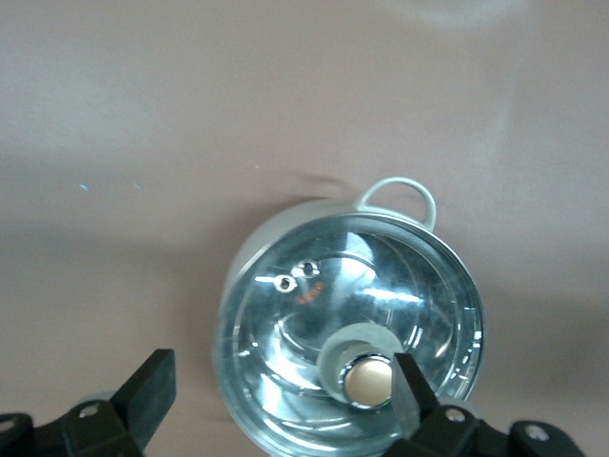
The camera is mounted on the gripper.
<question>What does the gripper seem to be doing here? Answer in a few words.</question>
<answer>Handling a pot lid</answer>
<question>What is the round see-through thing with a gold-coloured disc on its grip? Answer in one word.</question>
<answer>Lid</answer>
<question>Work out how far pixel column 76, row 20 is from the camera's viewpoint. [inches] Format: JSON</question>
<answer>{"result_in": 14.9}</answer>
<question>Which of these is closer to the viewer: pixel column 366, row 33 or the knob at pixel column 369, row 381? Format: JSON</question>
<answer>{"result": "knob at pixel column 369, row 381"}</answer>
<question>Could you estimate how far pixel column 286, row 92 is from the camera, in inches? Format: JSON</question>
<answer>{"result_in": 16.2}</answer>
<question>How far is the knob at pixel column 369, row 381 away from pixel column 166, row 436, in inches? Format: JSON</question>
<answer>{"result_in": 13.0}</answer>
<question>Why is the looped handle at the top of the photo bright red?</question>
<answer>The looped handle isn't red; it's a pale, whitish colour.</answer>
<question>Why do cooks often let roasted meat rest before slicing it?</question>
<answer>Resting helps the meat hold on to more of its juices when it's cut.</answer>
